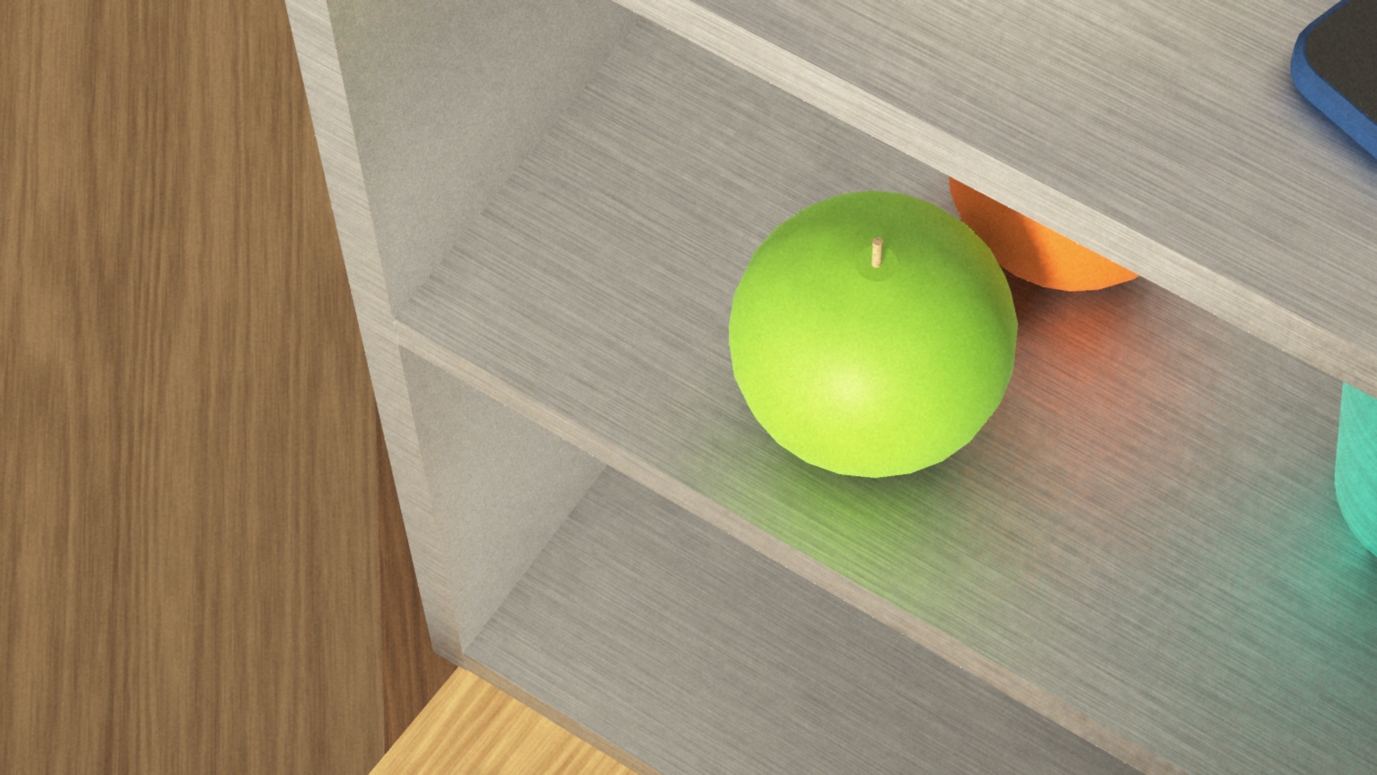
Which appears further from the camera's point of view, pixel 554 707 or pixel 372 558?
pixel 372 558

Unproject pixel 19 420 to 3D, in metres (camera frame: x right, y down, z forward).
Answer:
(-0.464, 0.023, 2.114)

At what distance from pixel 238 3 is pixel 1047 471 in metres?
1.575

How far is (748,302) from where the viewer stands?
77.5cm

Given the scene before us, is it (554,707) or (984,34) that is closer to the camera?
(984,34)

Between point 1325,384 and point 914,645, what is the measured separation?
0.240 meters

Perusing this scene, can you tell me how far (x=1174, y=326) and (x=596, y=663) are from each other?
0.274 meters

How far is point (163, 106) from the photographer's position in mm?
2245

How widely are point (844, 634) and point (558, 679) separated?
97 mm

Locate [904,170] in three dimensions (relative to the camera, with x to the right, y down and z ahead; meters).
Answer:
(0.061, -0.061, 0.858)

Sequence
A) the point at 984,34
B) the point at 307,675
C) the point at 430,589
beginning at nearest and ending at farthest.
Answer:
the point at 984,34, the point at 430,589, the point at 307,675

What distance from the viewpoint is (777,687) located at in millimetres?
1015

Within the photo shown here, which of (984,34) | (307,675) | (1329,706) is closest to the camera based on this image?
(984,34)

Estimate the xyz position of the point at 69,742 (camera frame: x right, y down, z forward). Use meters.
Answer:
(-0.405, 0.232, 1.991)

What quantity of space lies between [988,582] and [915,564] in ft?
0.065

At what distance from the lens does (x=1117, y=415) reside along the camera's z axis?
0.816m

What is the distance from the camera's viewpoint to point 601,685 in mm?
1017

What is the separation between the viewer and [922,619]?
0.788 m

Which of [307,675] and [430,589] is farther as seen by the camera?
[307,675]

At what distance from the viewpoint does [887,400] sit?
75.8 centimetres

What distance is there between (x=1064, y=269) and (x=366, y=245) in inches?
7.27

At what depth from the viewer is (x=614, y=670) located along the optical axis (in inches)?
40.15

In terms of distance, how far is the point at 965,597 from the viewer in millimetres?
790
